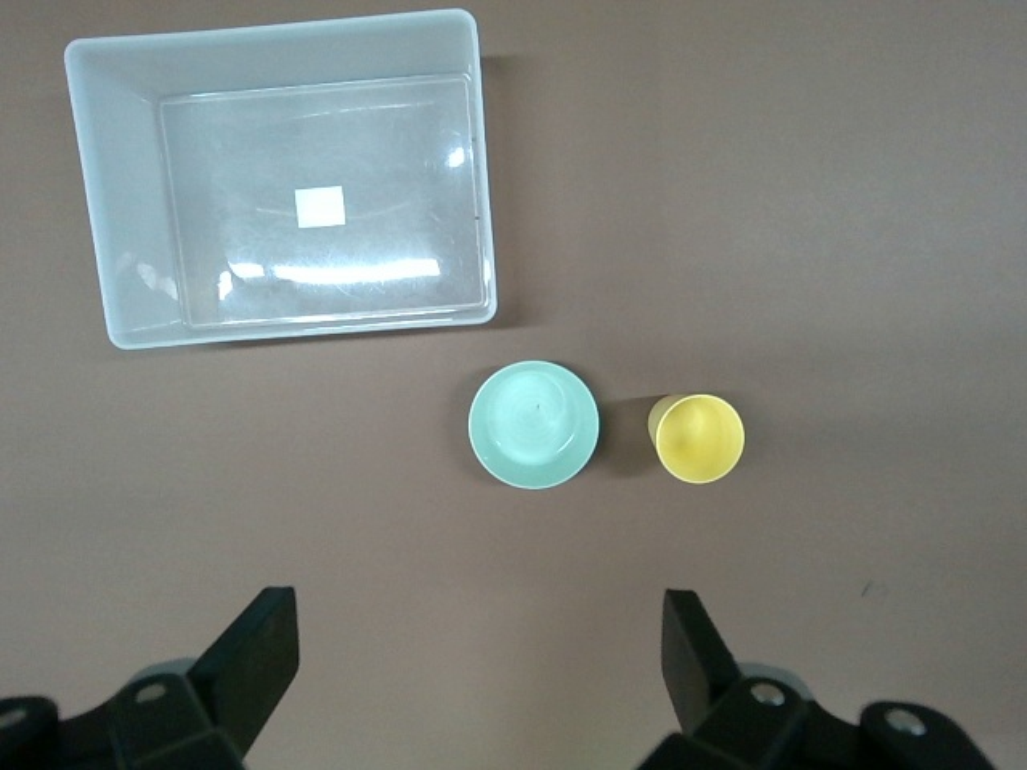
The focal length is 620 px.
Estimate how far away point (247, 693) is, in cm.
12.5
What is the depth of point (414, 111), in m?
0.573
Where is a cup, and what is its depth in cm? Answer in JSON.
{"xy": [697, 432], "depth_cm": 59.6}
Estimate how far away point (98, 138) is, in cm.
49.7
